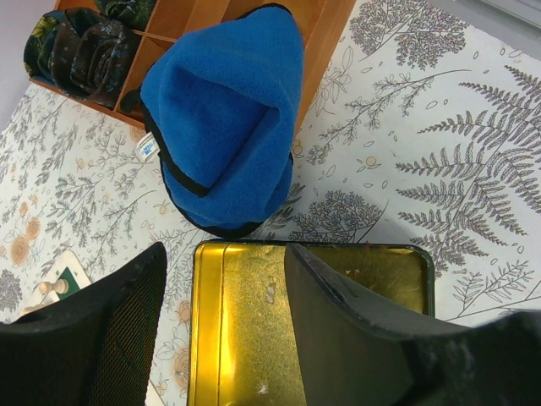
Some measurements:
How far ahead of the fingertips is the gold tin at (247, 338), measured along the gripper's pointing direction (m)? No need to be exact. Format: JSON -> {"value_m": 0.04}
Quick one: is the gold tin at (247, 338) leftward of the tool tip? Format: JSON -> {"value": false}
